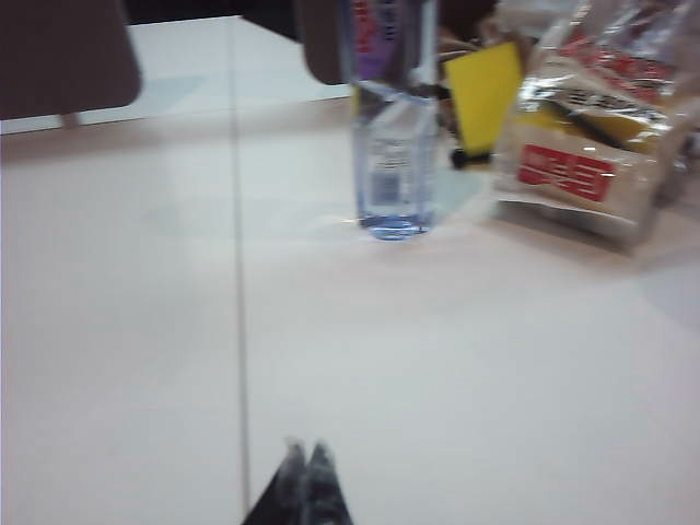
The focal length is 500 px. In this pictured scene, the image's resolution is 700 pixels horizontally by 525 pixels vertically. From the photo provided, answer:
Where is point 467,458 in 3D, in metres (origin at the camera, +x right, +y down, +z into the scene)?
(0.051, 0.091, 0.231)

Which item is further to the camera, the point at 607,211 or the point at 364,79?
the point at 607,211

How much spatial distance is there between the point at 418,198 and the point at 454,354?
131 millimetres

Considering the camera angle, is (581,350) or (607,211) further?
(607,211)

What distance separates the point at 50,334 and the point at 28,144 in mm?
376

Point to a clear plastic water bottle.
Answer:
[392,132]

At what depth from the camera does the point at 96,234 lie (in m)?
0.41

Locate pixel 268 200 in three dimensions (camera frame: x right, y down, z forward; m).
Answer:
(-0.079, -0.054, 0.446)

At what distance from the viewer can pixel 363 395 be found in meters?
0.26

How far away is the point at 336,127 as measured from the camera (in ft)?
1.93

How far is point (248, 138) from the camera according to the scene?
0.57 metres

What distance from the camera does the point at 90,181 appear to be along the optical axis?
494 millimetres

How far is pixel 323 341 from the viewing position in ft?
0.98

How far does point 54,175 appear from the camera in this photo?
0.51 metres

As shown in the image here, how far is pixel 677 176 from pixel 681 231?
100mm

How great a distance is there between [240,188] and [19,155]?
28.4 cm

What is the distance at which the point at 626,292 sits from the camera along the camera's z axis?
32.3cm

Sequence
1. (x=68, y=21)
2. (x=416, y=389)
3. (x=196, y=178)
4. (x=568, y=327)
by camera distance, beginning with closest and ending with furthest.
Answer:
(x=416, y=389) < (x=568, y=327) < (x=196, y=178) < (x=68, y=21)

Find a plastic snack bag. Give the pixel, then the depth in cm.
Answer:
[597, 132], 34.0 cm
